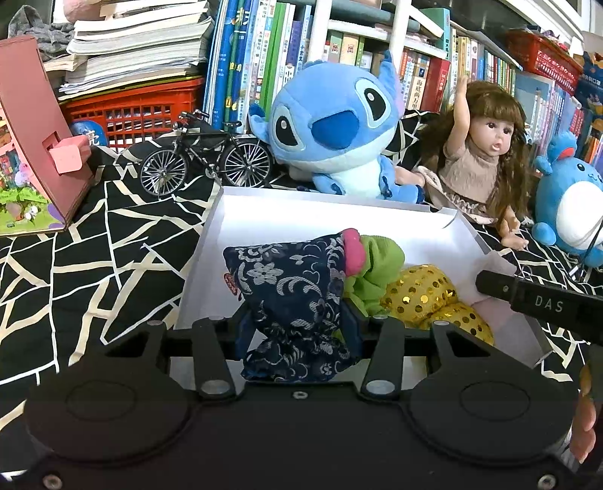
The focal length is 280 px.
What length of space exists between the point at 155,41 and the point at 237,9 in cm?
11.0

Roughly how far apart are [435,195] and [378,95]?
0.665 feet

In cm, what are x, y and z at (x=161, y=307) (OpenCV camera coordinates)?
(-10.8, 5.4, 19.7)

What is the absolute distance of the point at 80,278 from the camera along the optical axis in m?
0.199

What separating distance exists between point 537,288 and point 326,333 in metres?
0.132

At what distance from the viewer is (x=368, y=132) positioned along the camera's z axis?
268 millimetres

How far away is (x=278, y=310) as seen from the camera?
12.9 cm

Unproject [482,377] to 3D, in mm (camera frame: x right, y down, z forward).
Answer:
(45, 34, 52)

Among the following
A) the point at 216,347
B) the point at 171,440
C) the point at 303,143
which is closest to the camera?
the point at 171,440

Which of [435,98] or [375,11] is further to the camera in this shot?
[435,98]

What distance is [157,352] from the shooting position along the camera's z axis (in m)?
0.069

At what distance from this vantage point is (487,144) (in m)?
0.313

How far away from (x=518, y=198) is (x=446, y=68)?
23.2 centimetres

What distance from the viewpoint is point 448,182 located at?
1.248 ft

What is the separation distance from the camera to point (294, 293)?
0.442ft

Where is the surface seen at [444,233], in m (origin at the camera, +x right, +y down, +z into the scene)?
(0.187, -0.006, 0.331)

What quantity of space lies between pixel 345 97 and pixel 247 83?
0.159m

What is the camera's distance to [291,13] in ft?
0.960

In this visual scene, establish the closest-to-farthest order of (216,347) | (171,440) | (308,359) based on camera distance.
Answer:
(171,440)
(216,347)
(308,359)

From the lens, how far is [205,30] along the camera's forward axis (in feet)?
0.833

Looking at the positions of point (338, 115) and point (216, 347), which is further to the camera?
point (338, 115)

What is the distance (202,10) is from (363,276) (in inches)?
13.44
